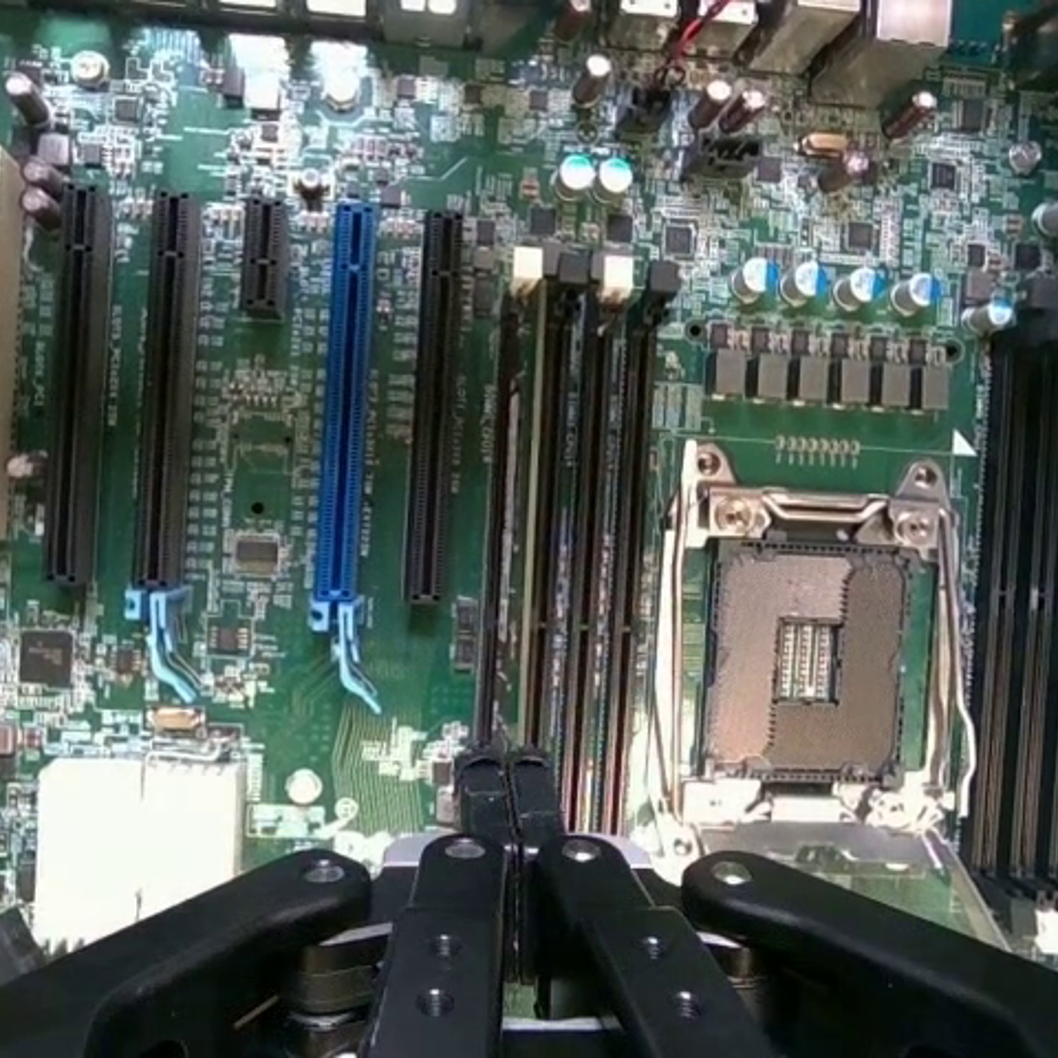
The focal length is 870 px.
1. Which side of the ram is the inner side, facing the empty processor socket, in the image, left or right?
Right
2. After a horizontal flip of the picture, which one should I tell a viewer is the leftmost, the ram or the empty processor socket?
The empty processor socket
